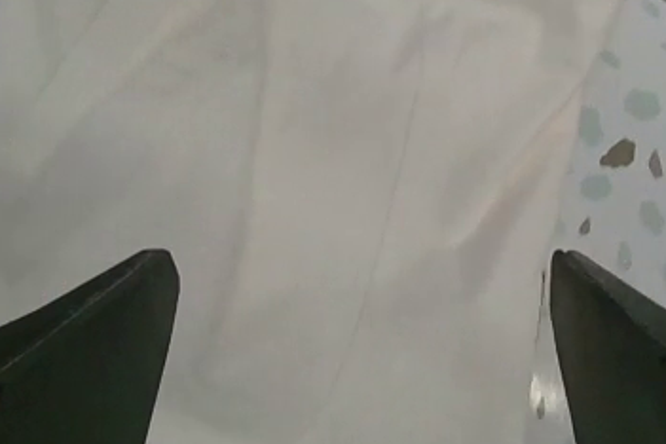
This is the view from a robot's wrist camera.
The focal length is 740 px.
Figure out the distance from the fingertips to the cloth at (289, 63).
roughly 18.0 cm
